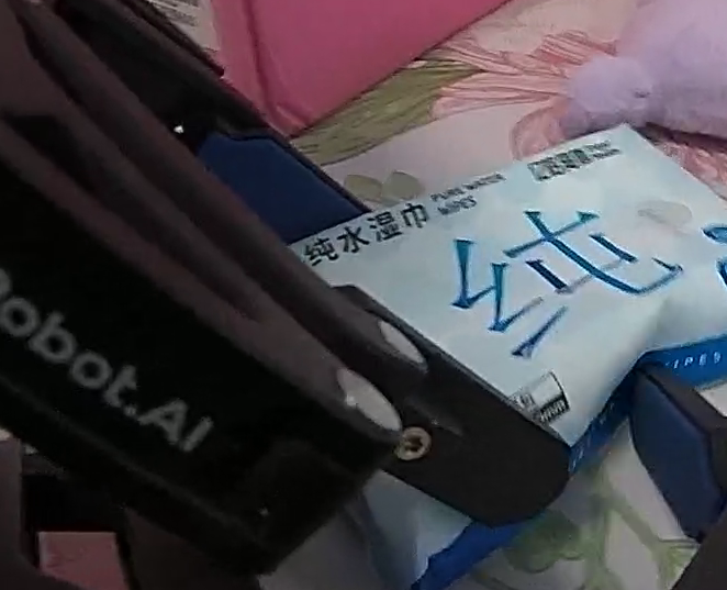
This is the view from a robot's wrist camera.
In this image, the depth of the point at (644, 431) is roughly 13 cm.
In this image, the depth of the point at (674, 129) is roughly 22 cm.
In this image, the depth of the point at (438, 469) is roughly 11 cm.
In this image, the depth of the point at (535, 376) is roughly 13 cm.
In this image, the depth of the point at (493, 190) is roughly 17 cm.
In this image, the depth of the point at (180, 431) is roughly 7 cm.
